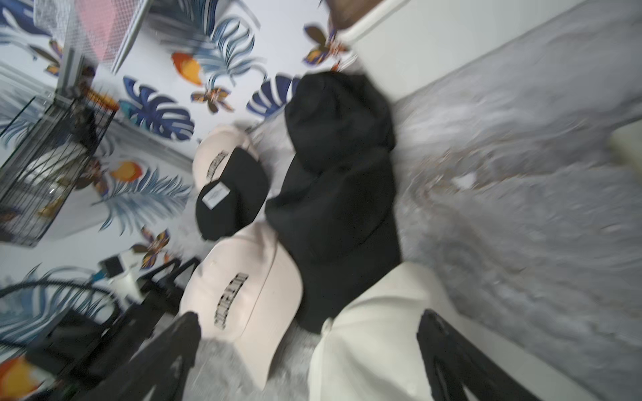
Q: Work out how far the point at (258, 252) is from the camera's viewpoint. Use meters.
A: 0.353
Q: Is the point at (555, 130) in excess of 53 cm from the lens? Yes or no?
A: no
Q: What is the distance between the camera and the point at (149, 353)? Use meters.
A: 0.070
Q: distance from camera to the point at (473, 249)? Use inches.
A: 8.6
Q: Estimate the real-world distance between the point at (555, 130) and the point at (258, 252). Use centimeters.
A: 37.3
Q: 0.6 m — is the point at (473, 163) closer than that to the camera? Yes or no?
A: yes
